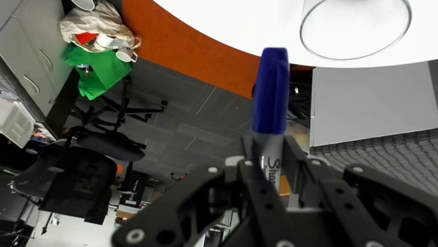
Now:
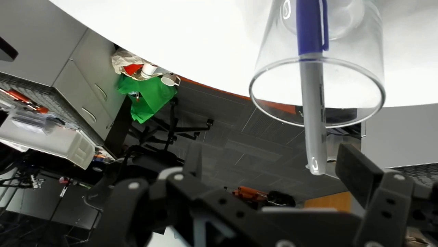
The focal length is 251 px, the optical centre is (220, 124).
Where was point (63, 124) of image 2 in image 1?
[0, 93]
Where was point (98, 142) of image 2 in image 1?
[38, 118]
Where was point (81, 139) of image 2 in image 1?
[19, 112]
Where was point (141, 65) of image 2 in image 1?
[96, 35]
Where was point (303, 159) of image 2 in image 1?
[251, 144]
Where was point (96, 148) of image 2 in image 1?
[35, 125]
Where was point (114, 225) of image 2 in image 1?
on the gripper
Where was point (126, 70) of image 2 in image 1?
[77, 39]
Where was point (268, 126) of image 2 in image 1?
[223, 110]
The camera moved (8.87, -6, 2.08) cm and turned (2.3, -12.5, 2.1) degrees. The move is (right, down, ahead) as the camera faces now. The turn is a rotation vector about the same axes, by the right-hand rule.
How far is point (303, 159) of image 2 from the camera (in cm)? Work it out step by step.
Same point in image 1: (251, 144)
Lens distortion: small
With the camera's turn undone = (251, 144) rotated by (-2.3, 12.5, -2.1) degrees = (310, 153)
Disparity in x = 310 - 303 = 7 px, too small to triangulate
Depth ≈ 268.0 cm
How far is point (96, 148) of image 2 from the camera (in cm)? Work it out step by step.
Same point in image 1: (35, 125)
Lens distortion: small
With the camera's turn undone = (35, 125) rotated by (-2.3, 12.5, -2.1) degrees = (109, 139)
Disparity in x = 109 - 96 = 13 px
Pixels from centre = 109 - 220 = -111 px
Depth = (focal length × move right - pixels from centre × move ahead) / disparity = (251 × 8.87 - (-111) × 2.08) / 13 = (2226.37 - (-230.88)) / 13 = 2457.25 / 13 = 189.0 cm
